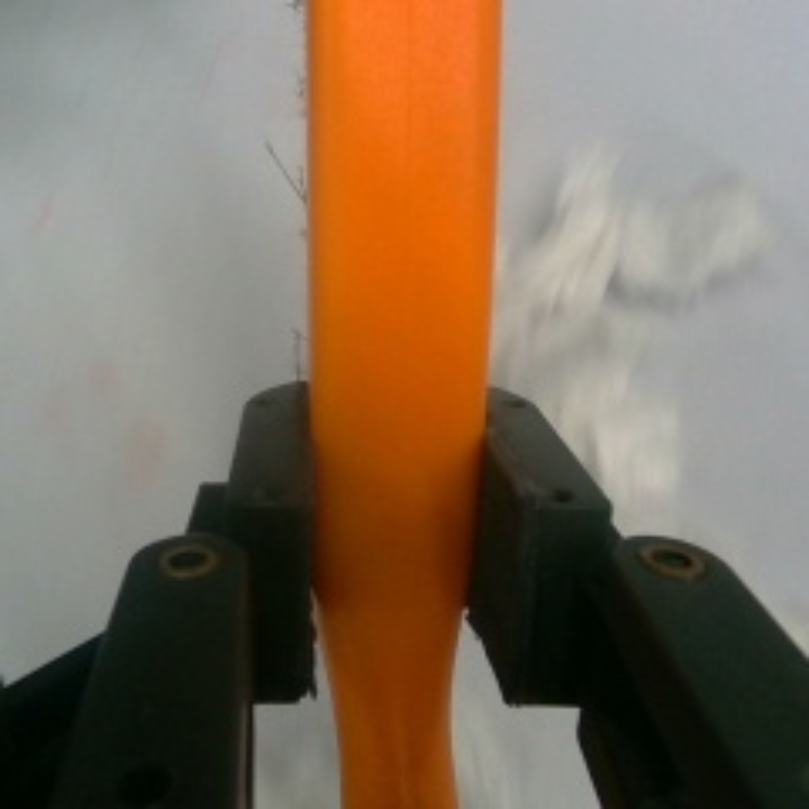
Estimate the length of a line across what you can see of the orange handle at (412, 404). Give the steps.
Physical span ≈ 2.1 cm
Edge pixels: (308, 404), (483, 404)
Span in pixels = 483 − 308 = 175 px
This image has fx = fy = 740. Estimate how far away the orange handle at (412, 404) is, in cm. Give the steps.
Depth = focal length × physical span / span in pixels = 740 × 2.1 / 175 = 8.9 cm
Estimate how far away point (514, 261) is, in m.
0.243
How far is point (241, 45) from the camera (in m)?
0.293
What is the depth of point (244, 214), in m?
0.270
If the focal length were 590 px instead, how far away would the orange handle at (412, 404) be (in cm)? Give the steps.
Depth = focal length × physical span / span in pixels = 590 × 2.1 / 175 = 7.1 cm
